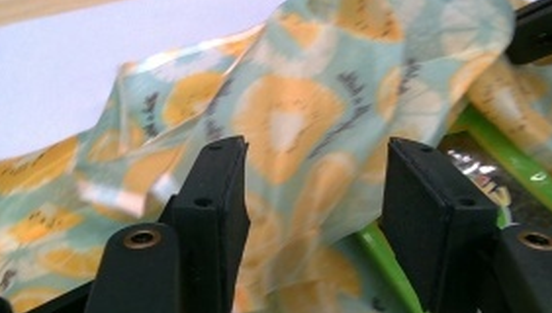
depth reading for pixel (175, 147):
189 mm
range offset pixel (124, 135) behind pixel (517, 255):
146 mm
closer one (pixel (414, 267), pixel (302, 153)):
pixel (414, 267)
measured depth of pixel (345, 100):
169 mm
